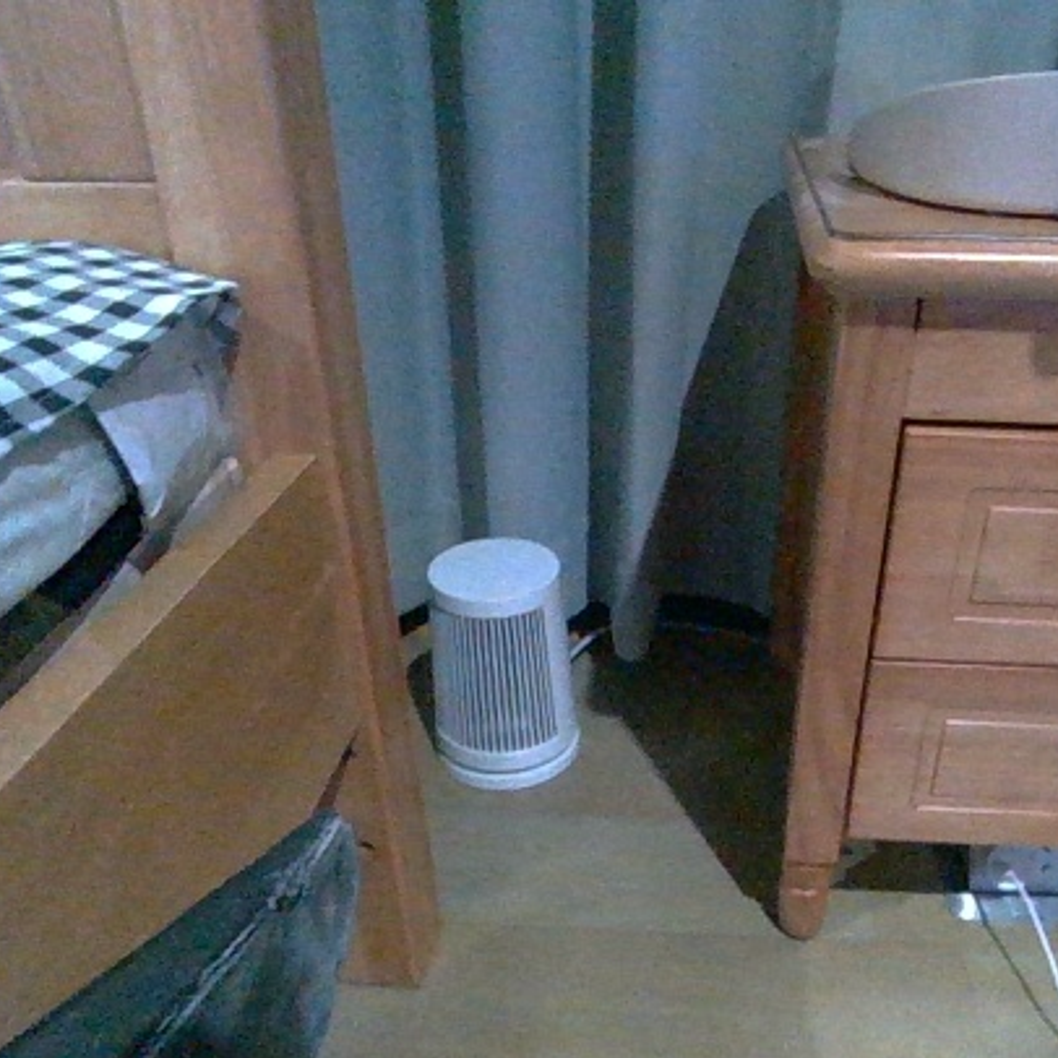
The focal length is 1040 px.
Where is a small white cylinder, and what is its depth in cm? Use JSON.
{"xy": [509, 736], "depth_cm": 91.1}
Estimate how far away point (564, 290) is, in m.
0.863
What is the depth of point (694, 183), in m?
0.818
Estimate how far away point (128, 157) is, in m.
0.455
